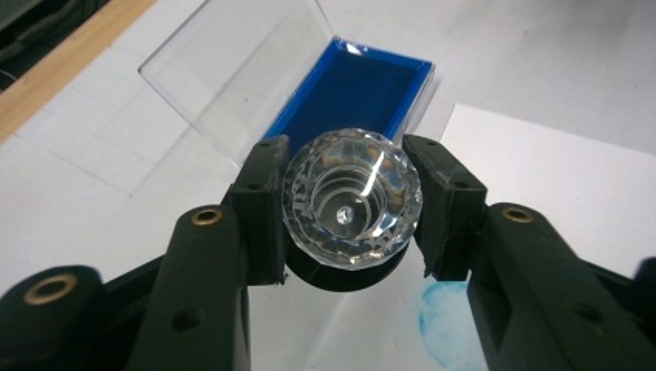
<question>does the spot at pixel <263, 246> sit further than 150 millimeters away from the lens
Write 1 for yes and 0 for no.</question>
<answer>0</answer>
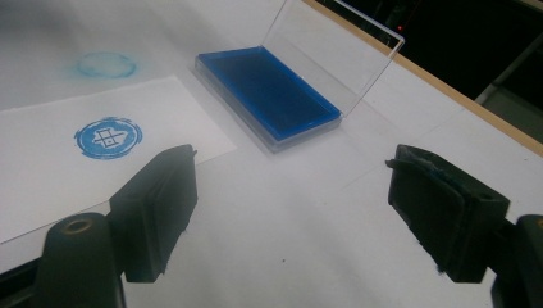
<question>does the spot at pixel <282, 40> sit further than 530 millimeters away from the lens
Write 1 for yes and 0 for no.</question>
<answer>0</answer>
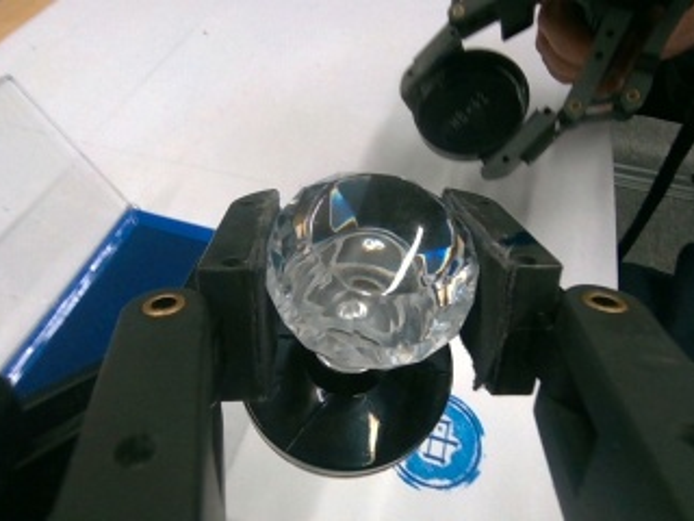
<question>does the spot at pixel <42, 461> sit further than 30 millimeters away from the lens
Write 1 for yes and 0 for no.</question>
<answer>1</answer>
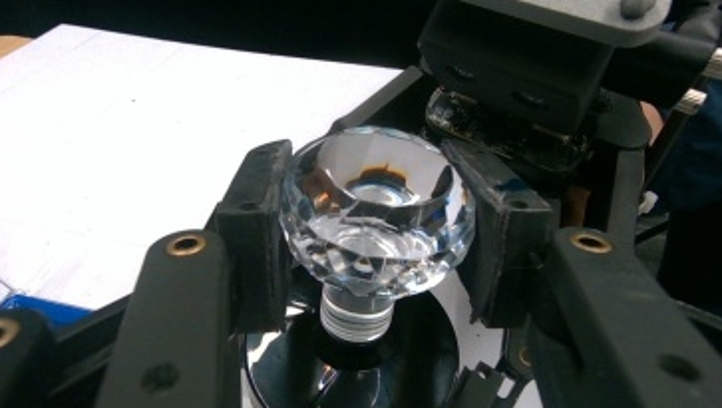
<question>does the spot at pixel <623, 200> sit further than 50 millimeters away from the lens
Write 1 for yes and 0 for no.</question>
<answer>1</answer>
